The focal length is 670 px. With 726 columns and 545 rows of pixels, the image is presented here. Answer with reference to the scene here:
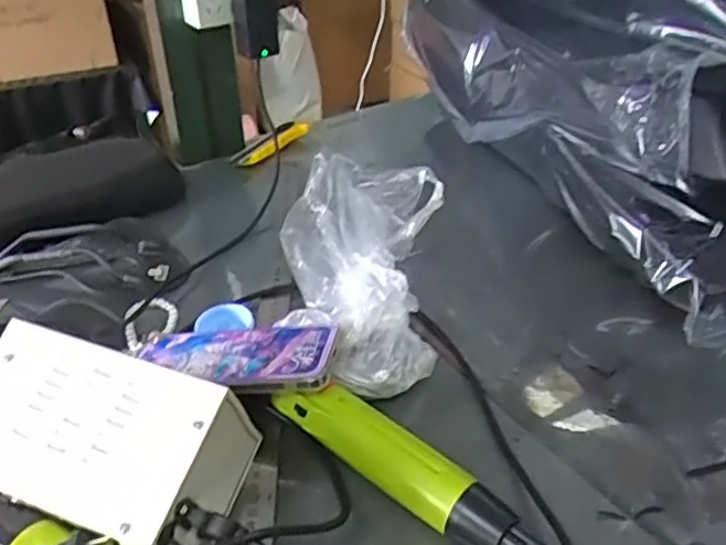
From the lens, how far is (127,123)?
242.6 centimetres

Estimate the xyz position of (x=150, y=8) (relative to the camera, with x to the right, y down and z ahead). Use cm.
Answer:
(-24.8, -30.8, 78.2)

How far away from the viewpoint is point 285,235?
602 millimetres

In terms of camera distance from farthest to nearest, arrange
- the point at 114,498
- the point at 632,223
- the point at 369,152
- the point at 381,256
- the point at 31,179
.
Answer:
the point at 369,152, the point at 31,179, the point at 632,223, the point at 381,256, the point at 114,498

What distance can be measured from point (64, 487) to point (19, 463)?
0.032 metres

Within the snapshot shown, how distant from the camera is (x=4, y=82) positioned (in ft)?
7.115

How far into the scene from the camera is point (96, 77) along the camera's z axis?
7.280 ft

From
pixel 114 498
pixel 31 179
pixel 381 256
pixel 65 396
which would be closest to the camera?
pixel 114 498

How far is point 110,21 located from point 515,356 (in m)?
1.870

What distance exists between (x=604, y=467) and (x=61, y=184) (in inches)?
24.68

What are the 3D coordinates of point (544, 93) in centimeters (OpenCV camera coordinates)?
(18.7, -18.5, 69.2)

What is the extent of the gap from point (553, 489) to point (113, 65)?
86.06 inches

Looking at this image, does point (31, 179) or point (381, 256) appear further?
point (31, 179)

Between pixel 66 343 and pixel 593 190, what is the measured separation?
487mm

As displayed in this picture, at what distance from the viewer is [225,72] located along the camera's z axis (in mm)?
830

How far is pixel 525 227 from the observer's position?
0.828 meters

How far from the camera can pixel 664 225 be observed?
0.614m

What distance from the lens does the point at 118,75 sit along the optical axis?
222.1 cm

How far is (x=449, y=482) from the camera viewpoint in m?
0.423

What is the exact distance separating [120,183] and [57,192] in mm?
67

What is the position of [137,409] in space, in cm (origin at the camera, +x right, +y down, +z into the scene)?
(-12.8, 7.8, 38.1)

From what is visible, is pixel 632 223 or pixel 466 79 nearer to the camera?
pixel 632 223

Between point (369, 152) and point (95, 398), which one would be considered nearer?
point (95, 398)
